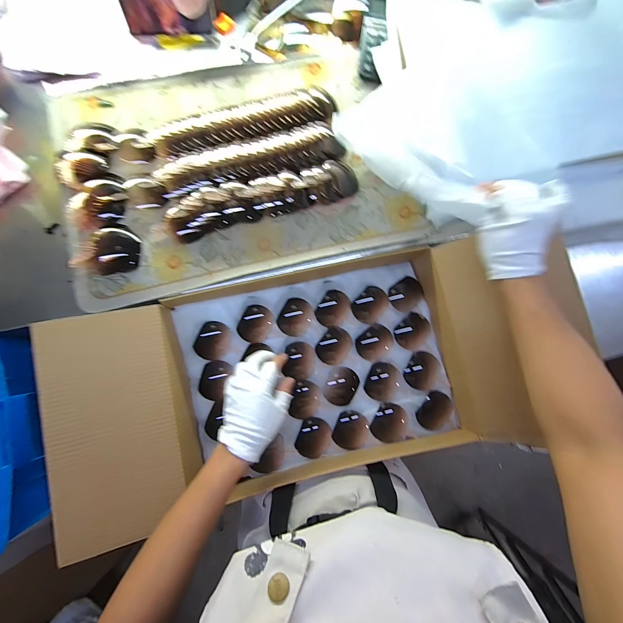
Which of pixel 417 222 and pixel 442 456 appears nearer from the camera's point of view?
pixel 417 222

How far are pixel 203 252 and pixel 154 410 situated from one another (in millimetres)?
249

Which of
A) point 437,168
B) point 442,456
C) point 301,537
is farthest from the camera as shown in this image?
point 442,456

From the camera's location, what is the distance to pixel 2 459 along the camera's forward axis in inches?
15.02

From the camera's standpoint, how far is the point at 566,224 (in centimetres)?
53.6

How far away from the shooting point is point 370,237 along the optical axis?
47.0 cm

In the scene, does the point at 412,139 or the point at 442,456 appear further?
the point at 442,456

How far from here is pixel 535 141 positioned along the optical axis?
1.607 feet

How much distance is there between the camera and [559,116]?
0.508 meters

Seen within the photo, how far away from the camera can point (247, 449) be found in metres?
0.362

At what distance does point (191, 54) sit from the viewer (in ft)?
1.726

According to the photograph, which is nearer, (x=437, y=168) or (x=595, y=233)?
(x=437, y=168)

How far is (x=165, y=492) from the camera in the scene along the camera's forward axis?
39.1 cm

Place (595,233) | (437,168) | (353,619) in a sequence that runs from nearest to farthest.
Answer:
(353,619), (437,168), (595,233)

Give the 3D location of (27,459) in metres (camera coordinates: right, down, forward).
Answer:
(-0.408, 0.214, 0.406)

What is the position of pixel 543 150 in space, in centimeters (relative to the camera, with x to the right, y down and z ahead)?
(39.9, -27.7, 48.6)

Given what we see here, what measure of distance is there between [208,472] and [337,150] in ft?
1.723

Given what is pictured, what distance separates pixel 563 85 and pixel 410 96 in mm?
306

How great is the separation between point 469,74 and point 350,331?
0.533 meters

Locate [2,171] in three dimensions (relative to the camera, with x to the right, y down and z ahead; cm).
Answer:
(-48.1, -21.8, 43.9)

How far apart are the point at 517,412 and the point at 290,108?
57.6cm

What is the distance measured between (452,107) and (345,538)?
647 millimetres

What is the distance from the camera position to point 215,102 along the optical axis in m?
0.496
